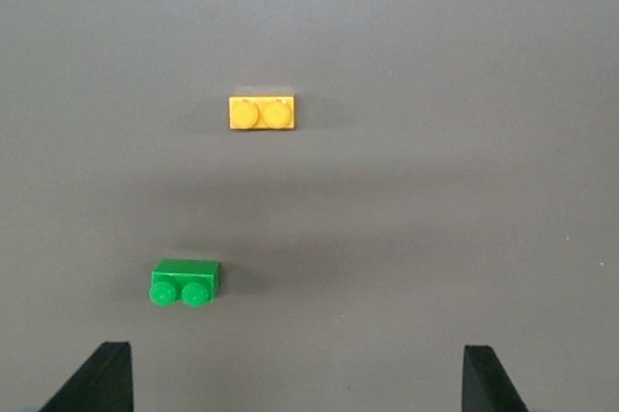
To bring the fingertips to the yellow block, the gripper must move seven centimetres to the left, six centimetres up and thirty-eight centimetres forward.
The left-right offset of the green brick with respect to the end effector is fifteen centimetres to the left.
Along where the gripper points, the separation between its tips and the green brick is forty centimetres.
